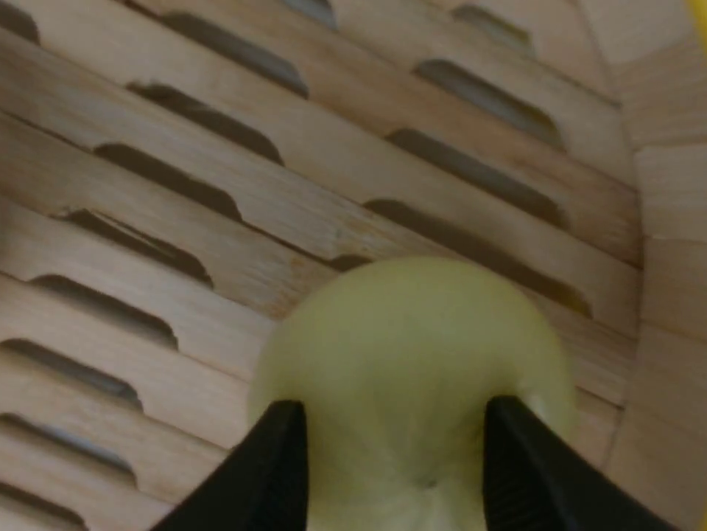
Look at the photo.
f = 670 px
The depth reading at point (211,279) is 13 cm.
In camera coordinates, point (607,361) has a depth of 14 cm.
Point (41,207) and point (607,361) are 12 cm apart.
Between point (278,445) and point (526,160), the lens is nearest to point (278,445).
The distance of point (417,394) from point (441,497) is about 2 cm.
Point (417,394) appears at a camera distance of 11 cm.
